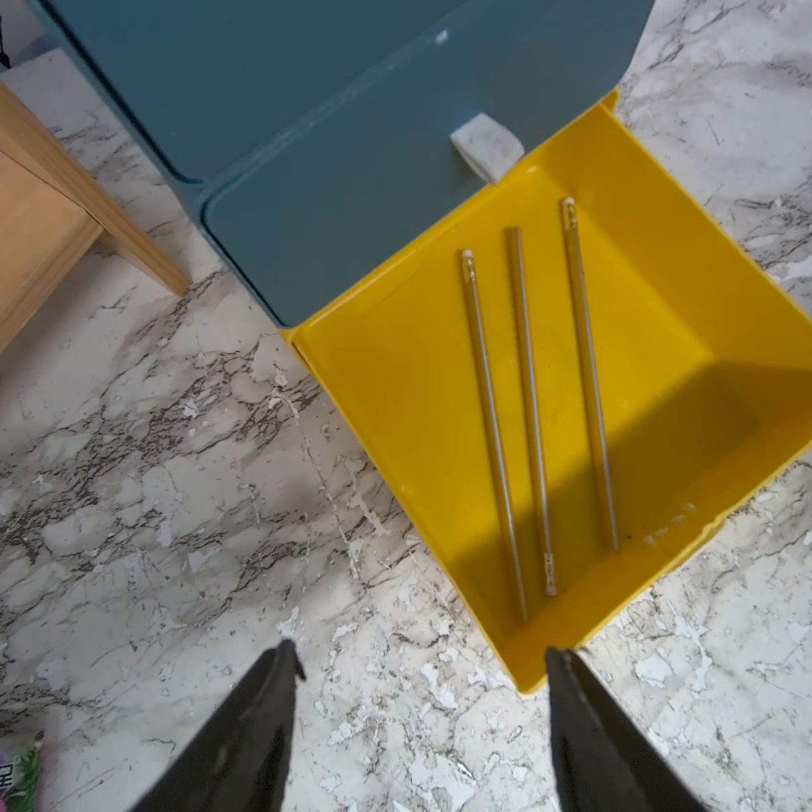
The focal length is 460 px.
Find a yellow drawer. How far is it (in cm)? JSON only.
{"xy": [727, 381], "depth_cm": 24.7}
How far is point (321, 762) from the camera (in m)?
0.218
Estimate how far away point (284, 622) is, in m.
0.234
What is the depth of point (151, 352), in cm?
27.5
